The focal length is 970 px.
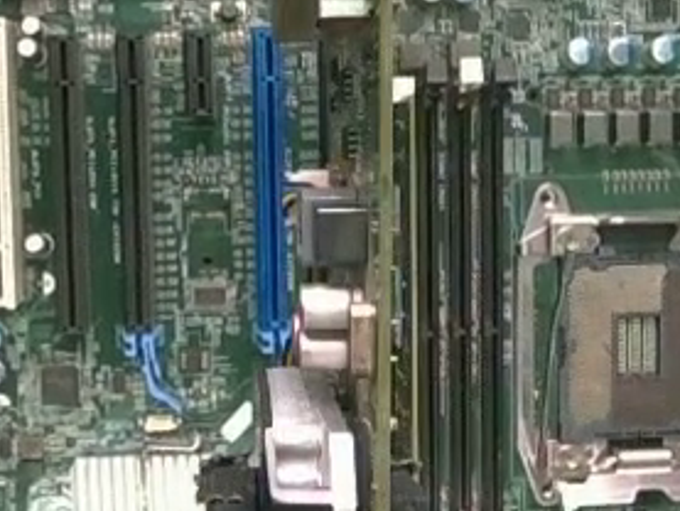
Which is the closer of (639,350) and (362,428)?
(362,428)

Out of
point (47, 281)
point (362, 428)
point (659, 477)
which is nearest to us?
point (362, 428)

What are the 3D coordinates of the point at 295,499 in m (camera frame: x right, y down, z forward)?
(-0.006, 0.031, 0.126)

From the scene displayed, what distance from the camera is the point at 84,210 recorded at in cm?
29.2

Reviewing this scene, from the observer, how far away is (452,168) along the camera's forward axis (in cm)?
30.4

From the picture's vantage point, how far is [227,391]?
0.305m

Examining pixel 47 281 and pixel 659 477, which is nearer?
pixel 47 281

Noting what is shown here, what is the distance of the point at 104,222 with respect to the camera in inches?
11.59

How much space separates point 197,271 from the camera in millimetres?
300

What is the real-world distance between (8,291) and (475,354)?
5.71 inches

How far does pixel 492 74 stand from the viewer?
0.287 metres

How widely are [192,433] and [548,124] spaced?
14.7 centimetres

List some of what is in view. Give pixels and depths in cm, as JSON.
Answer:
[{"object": "gpu", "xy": [312, 502], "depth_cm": 12.6}, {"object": "green motherboard", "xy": [153, 318], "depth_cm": 29.1}]

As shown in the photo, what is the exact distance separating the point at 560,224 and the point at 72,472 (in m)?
0.171

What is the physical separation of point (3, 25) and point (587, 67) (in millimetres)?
179

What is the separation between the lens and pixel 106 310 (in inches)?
11.71

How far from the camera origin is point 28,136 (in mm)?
288

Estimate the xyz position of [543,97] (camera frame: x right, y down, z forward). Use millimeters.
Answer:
(63, -50, 307)
